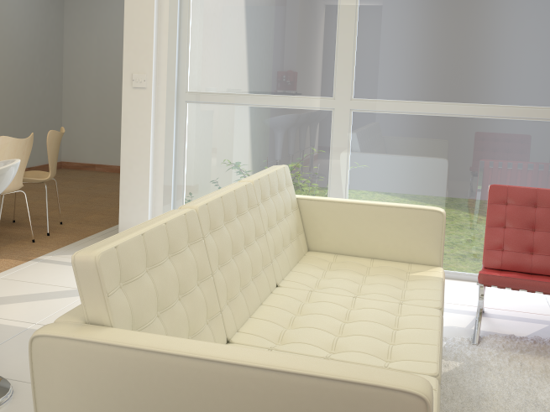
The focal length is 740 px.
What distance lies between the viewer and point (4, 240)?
599 centimetres

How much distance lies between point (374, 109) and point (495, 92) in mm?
834

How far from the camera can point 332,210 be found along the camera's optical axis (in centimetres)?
413

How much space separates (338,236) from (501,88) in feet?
6.40

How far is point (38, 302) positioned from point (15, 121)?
5.53 meters

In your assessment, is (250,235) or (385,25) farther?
(385,25)

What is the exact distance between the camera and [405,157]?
550 cm

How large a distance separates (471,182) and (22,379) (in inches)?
135

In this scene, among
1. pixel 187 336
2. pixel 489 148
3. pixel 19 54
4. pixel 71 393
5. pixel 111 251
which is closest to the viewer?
pixel 71 393

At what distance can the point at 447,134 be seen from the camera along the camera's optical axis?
5.41 metres

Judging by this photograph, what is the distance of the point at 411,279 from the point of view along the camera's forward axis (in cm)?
379

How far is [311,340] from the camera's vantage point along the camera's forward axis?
2782 mm

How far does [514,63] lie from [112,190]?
5133 mm

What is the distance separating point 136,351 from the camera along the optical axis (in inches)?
70.0

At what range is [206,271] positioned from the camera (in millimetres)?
2610

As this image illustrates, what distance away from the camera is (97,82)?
1030 centimetres

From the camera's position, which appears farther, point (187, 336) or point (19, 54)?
point (19, 54)

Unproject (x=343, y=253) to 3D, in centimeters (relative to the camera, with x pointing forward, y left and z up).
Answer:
(416, -38, -26)

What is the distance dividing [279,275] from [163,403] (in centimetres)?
176

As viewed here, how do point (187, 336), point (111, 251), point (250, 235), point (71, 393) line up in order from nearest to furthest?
1. point (71, 393)
2. point (111, 251)
3. point (187, 336)
4. point (250, 235)

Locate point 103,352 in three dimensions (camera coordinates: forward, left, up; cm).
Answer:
(180, 41, -35)

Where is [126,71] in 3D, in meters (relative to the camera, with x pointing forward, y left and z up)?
(5.73, 1.17, 1.06)

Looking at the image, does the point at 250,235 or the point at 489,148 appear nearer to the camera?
the point at 250,235
